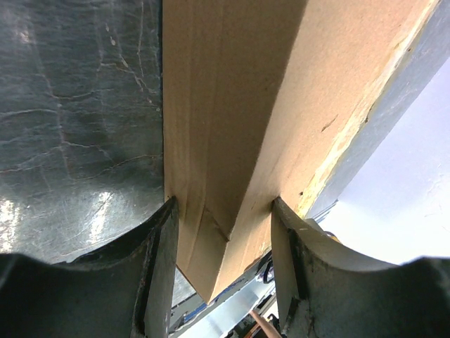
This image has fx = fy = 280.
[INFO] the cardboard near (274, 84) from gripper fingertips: 4 in
